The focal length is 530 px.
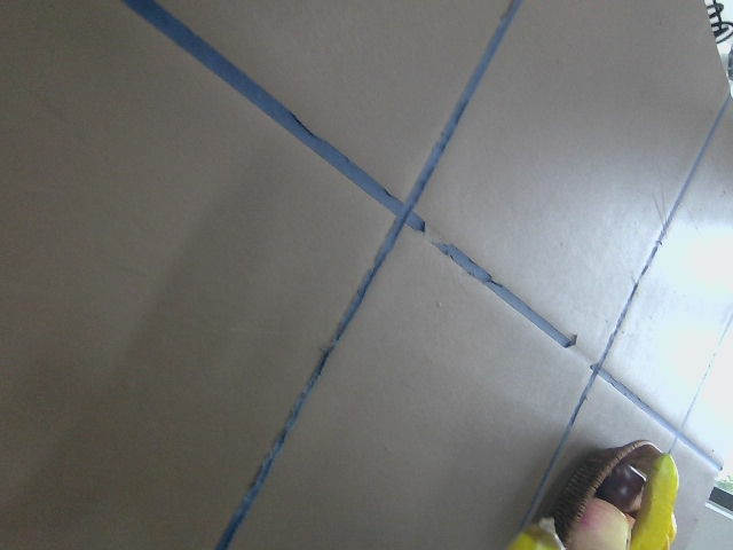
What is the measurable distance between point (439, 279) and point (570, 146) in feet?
0.67

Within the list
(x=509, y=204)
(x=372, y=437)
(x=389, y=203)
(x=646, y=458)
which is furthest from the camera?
(x=646, y=458)

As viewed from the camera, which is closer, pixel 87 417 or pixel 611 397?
pixel 87 417

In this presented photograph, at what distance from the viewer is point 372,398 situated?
42.3 cm

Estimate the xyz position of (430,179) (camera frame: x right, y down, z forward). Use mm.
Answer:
(47, -74, 399)

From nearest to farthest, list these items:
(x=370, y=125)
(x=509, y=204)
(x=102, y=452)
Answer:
(x=102, y=452) < (x=370, y=125) < (x=509, y=204)

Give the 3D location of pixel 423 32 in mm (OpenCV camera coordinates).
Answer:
(38, -165, 358)

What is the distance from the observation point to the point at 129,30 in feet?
0.81

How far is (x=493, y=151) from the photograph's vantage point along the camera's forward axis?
439 mm

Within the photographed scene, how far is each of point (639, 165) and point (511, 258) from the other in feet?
0.82

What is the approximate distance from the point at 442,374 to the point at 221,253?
249 mm

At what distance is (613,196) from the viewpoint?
1.960 feet

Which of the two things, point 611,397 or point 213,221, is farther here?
point 611,397

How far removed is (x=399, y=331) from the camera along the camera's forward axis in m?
0.42

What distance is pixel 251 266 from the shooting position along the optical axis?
0.32 metres

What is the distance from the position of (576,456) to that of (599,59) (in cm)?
44.9

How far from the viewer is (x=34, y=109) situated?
0.753 ft

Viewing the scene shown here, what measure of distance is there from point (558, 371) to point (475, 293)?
217mm

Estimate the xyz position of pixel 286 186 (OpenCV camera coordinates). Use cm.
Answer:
(-4.8, -5.5, 32.1)

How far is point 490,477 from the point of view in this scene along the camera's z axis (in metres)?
0.58

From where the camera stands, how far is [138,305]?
0.923 feet
